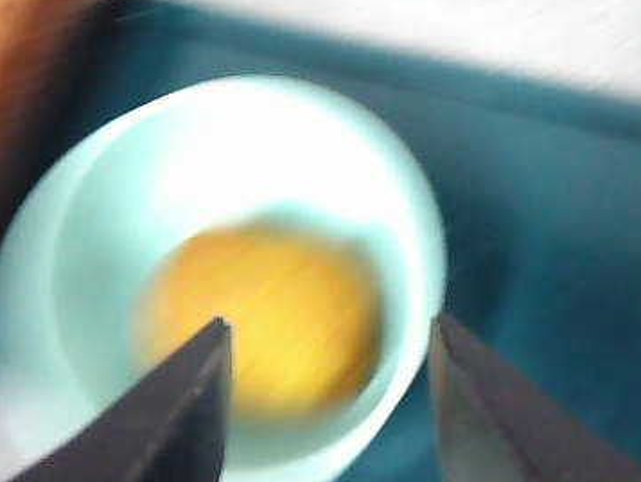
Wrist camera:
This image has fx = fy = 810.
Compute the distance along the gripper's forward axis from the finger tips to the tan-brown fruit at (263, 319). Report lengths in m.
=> That'd be 0.092 m.
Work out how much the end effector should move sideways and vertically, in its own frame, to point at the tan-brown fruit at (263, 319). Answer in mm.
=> Shift 19 mm left and 56 mm down.
